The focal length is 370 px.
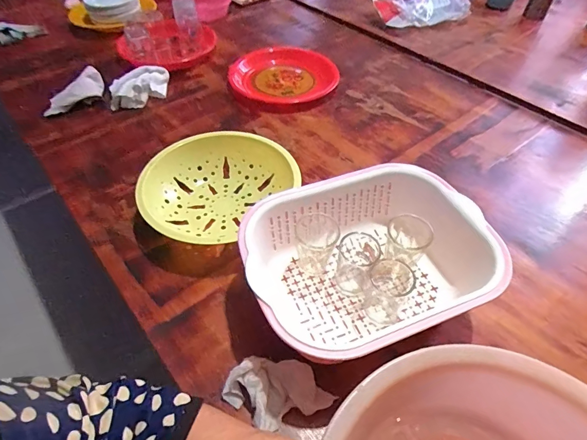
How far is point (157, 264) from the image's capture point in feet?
1.865

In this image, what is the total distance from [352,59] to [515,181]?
0.550 metres

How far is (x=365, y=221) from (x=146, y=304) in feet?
1.137

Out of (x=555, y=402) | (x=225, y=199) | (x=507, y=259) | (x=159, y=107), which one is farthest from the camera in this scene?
(x=159, y=107)

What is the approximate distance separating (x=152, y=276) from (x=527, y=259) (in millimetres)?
561

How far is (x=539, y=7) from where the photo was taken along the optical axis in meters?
1.141

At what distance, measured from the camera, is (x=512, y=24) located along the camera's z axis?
1.137 meters

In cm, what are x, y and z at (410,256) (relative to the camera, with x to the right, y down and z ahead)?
(15.8, 4.9, 49.8)

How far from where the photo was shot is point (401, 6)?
3.594 ft

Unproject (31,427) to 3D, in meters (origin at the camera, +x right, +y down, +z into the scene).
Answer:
(-0.165, 0.131, 0.233)

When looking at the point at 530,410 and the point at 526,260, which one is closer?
the point at 530,410

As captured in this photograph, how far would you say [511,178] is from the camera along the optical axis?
0.694 metres

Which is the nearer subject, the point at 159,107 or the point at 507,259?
the point at 507,259

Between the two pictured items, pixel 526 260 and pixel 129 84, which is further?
pixel 129 84

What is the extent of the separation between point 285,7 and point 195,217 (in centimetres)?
97.1

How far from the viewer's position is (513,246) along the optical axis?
568 millimetres

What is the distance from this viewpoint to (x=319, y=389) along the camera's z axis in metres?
0.437

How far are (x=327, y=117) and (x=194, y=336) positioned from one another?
0.535m

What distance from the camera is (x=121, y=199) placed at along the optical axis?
0.651 metres

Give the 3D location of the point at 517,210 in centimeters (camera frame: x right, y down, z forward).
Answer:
(38.2, -1.6, 63.0)

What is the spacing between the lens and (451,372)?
37.0cm

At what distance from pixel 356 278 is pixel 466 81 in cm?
66.3

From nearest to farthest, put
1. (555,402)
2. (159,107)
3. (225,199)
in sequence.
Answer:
(555,402) < (225,199) < (159,107)
